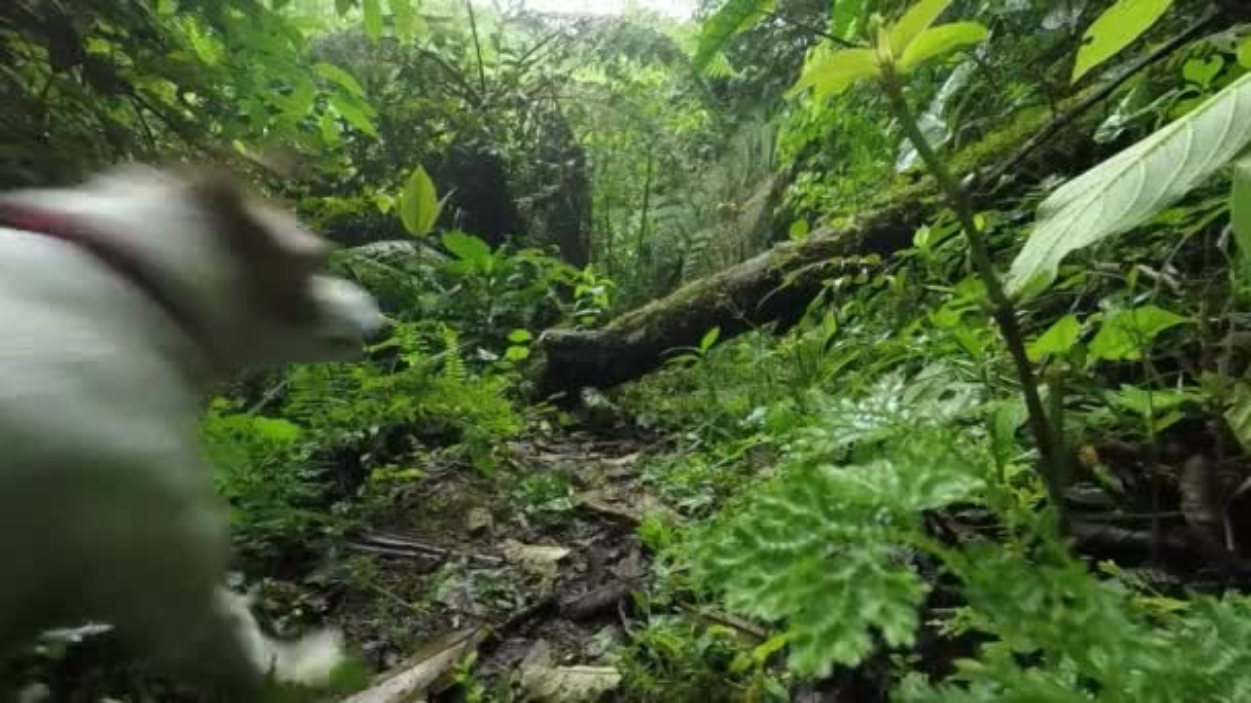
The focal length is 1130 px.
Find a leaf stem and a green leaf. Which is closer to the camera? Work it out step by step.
Leaf stem: at (992, 290), depth ≈ 100.6 cm
Green leaf: at (1130, 334), depth ≈ 139.0 cm
Compare the depths: 100.6 < 139.0
Closer: leaf stem
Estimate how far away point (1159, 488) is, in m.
1.39
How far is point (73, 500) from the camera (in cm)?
110.0
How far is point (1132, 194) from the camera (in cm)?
113.5
